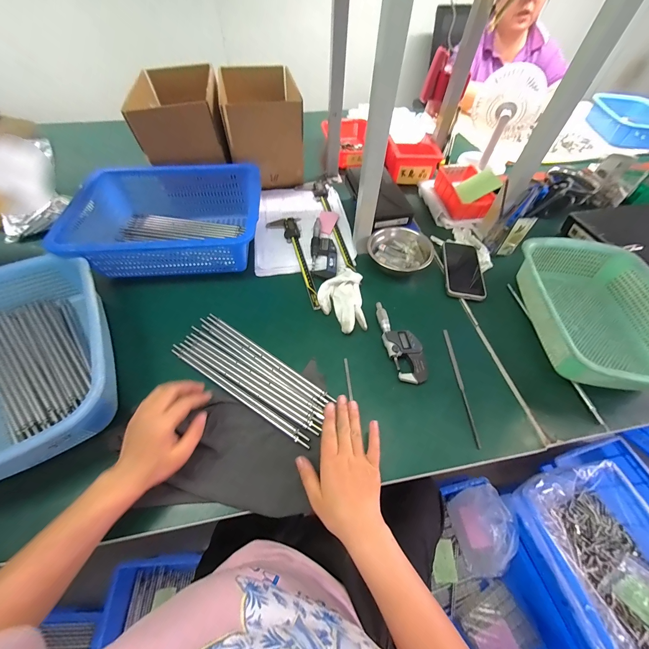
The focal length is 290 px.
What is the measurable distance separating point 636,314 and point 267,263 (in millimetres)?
682

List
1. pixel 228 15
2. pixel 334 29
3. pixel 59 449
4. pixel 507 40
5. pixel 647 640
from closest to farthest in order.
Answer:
1. pixel 59 449
2. pixel 334 29
3. pixel 647 640
4. pixel 507 40
5. pixel 228 15

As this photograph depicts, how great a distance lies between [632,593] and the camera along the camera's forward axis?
641 mm

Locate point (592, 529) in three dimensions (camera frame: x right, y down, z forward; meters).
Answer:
(0.693, 0.530, 0.737)

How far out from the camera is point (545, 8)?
95.8 centimetres

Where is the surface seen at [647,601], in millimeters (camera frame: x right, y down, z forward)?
(708, 609, 626)

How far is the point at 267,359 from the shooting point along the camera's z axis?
0.469 meters

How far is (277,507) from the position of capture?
354 millimetres

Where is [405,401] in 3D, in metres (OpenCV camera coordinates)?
(0.123, 0.117, 0.432)

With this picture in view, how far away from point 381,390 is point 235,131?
643 millimetres

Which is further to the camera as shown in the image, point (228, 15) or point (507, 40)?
point (228, 15)

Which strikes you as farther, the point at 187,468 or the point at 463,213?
the point at 463,213

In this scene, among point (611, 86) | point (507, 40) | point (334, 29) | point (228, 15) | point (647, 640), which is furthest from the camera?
point (611, 86)

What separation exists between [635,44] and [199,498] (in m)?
2.488

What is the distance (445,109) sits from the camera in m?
0.702

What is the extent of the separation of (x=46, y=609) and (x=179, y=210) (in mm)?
676

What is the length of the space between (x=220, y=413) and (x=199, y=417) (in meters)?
0.049

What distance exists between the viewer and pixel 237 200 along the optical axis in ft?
2.185

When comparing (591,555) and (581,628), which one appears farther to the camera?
(591,555)

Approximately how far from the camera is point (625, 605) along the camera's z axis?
64.2 cm

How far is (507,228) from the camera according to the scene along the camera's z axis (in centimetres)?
57.3

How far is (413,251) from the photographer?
588mm

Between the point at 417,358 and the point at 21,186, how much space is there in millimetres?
899
